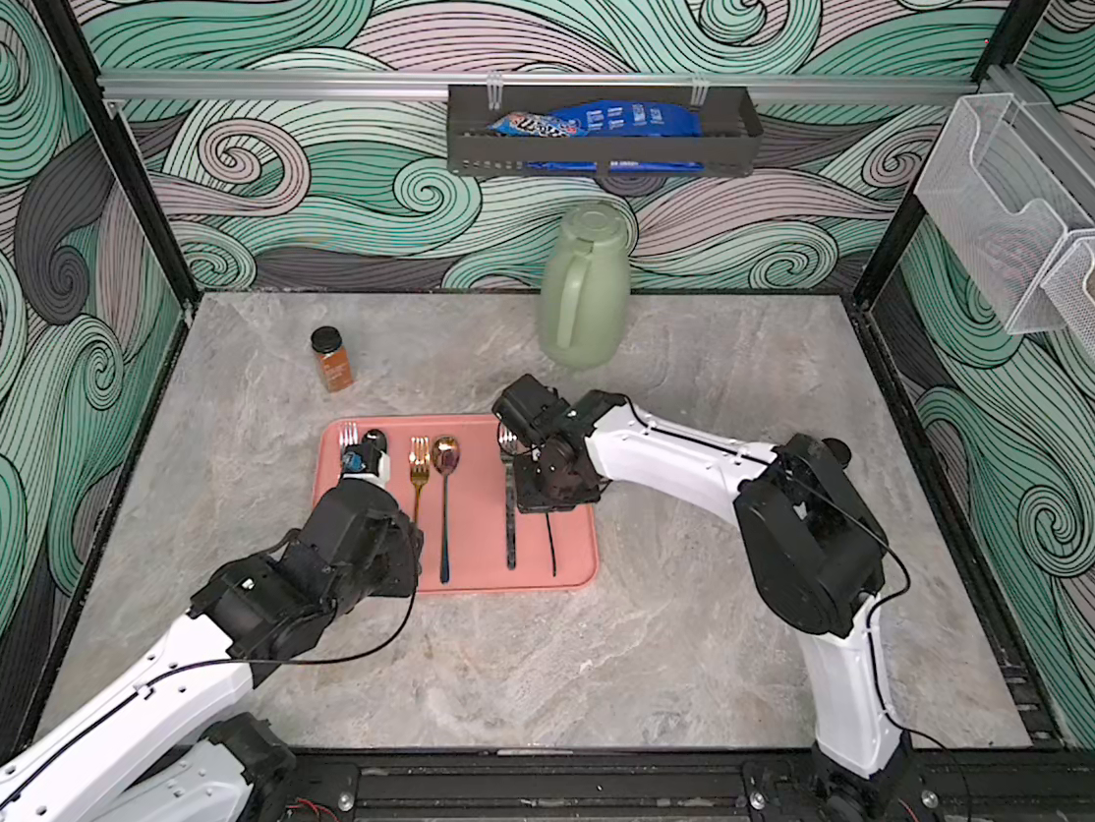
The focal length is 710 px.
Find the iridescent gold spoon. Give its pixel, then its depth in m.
(446, 451), 1.002 m
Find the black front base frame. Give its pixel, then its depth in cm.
(694, 795), 76.3 cm
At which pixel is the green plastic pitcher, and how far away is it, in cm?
(584, 298), 98.1 cm
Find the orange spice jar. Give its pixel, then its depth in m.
(337, 365), 1.059 m
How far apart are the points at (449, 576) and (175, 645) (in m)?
0.440
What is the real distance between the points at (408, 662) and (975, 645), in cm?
68.4
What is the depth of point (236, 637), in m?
0.510
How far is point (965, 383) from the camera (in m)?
1.031
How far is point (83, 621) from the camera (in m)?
0.874
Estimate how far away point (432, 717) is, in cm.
80.7
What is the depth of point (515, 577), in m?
0.909
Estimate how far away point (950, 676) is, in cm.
83.6
